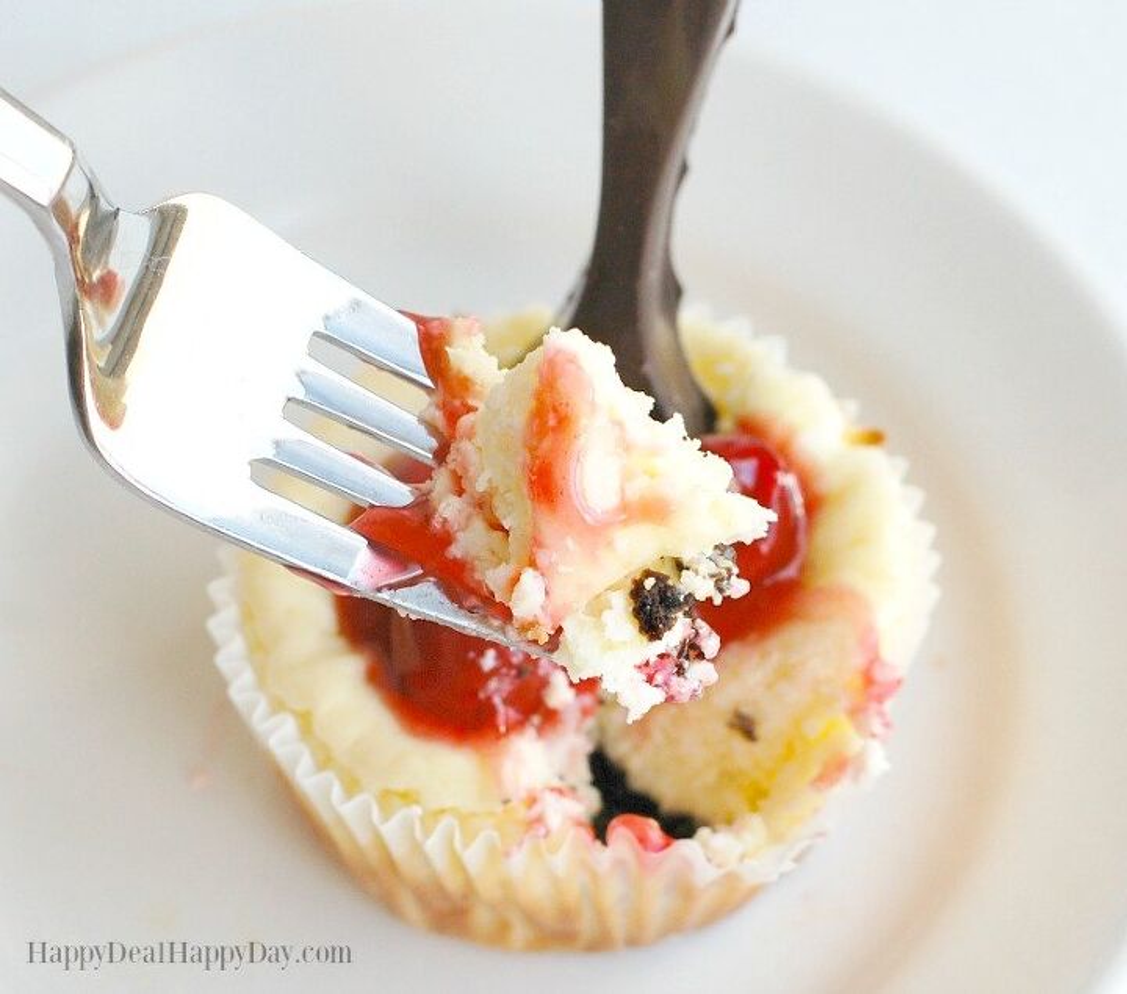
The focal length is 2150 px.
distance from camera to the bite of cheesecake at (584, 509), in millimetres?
About 171 millimetres.

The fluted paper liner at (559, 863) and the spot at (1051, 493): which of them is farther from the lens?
The spot at (1051, 493).

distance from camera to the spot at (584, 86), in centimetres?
About 25.5 centimetres.

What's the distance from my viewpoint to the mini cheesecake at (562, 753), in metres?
About 0.210 metres.

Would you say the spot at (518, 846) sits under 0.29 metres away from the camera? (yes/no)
Yes.

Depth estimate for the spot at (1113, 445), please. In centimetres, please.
About 22.7 centimetres.

